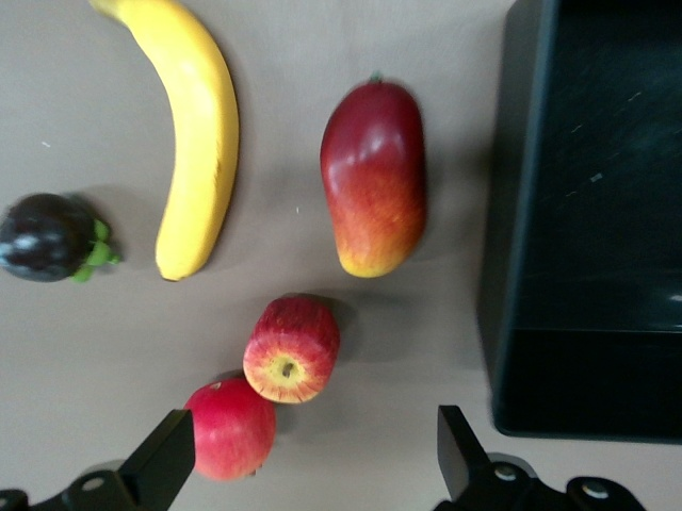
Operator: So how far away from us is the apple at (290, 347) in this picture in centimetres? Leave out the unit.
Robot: 27.4
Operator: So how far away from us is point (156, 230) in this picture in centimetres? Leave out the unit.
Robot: 31.7
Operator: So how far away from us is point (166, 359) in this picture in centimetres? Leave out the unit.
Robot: 36.6
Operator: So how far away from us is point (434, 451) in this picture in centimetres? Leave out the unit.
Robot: 37.8
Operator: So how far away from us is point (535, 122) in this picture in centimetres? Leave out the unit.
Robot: 17.8
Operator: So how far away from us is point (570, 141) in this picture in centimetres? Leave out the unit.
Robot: 26.1
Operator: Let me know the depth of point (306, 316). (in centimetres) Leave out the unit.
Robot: 29.0
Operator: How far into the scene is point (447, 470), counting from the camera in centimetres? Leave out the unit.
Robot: 13.6
